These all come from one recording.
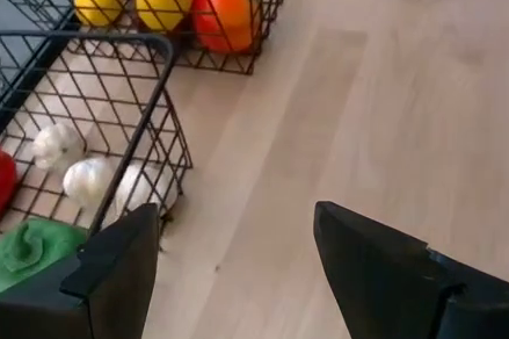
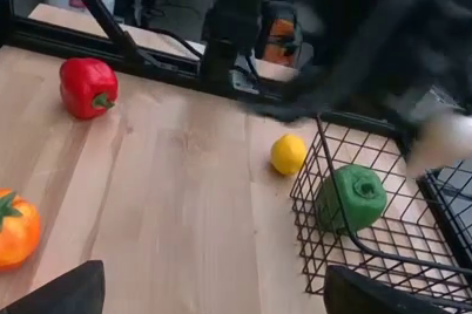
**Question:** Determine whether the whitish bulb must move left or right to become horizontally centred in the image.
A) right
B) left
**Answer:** B)

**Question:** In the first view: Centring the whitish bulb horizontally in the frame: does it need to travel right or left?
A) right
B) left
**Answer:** A)

